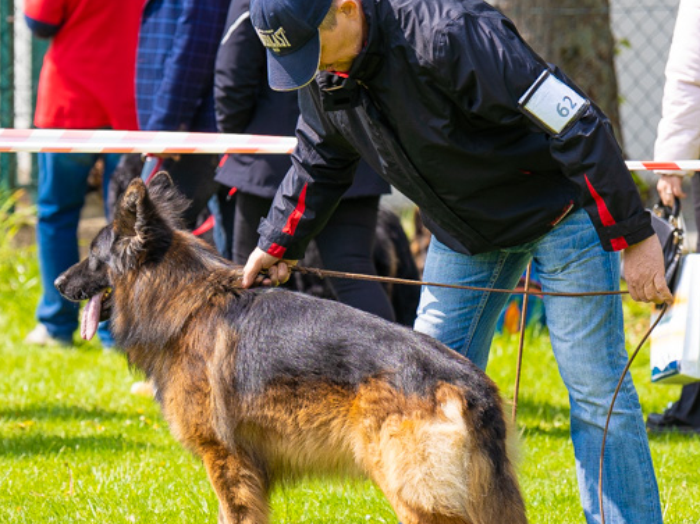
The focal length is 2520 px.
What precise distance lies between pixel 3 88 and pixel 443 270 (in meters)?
12.0

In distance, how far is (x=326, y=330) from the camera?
7.03m

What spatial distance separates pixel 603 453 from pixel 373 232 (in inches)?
160

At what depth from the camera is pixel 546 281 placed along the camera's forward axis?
23.2 ft

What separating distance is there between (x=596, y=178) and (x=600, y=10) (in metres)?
11.0

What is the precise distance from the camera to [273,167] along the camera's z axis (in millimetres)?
10569

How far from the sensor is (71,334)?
15.6 meters

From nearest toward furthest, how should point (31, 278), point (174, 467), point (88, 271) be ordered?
1. point (88, 271)
2. point (174, 467)
3. point (31, 278)

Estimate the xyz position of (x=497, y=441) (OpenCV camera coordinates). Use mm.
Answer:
(391, 476, 6684)

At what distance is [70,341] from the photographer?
1551 cm

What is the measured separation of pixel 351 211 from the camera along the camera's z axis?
10805 mm

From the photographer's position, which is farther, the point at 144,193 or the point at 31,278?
the point at 31,278

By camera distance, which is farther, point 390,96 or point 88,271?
point 88,271

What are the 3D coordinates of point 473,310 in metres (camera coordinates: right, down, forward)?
(0.37, 0.14, 7.43)

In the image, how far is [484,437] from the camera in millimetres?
6624

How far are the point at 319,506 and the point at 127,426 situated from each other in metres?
2.57

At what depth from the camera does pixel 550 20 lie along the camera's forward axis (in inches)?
672

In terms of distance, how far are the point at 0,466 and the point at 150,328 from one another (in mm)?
2962

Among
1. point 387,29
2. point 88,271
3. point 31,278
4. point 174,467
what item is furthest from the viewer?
point 31,278

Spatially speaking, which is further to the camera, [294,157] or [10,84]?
[10,84]

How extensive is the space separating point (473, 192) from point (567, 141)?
0.56m

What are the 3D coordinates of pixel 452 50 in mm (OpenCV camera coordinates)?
(256, -527, 6278)

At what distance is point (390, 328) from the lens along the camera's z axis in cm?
697
